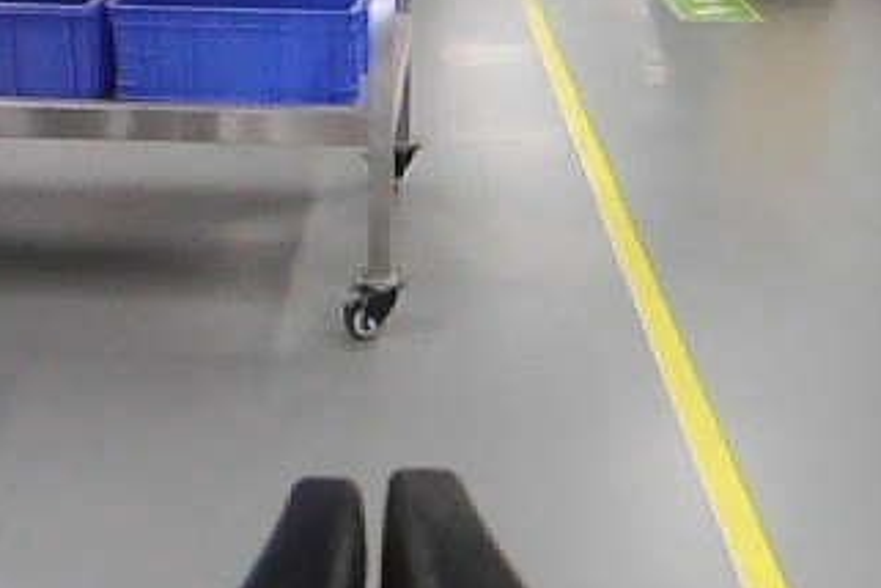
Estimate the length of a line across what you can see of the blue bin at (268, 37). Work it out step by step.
True span: about 39.0 cm
Endpoints: (116, 37), (369, 37)
Span in pixels = 369 - 116 = 253 px
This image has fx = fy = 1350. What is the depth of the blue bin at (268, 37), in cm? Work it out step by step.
Depth = focal length * true span / span in pixels = 1350 * 39.0 / 253 = 208.1 cm
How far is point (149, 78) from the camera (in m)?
2.119
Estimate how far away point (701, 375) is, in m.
2.195
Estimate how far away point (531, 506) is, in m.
1.834
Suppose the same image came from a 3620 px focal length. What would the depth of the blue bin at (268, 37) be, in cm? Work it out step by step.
Depth = focal length * true span / span in pixels = 3620 * 39.0 / 253 = 558.0 cm
